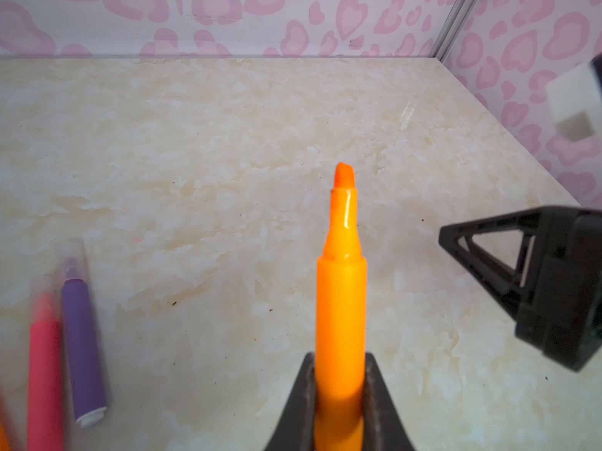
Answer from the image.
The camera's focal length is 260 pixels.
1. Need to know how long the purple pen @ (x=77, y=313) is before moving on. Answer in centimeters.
14.8 centimeters.
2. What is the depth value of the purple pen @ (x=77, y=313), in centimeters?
19.7 centimeters.
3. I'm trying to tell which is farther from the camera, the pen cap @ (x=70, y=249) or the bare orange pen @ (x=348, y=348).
The pen cap.
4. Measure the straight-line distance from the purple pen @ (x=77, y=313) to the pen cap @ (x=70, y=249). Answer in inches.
2.5 inches.
